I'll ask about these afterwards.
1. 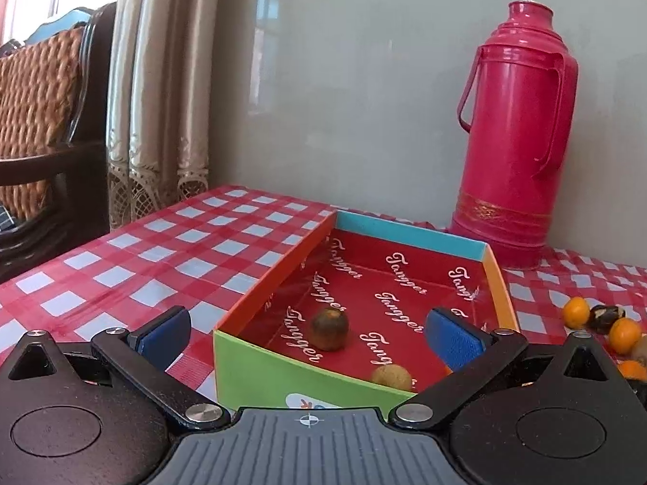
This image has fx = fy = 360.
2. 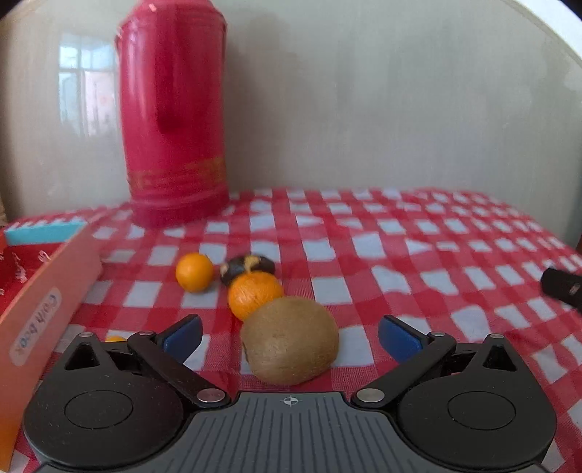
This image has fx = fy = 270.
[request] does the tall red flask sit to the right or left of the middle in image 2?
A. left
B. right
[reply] A.
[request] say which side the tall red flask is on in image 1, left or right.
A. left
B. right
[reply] B.
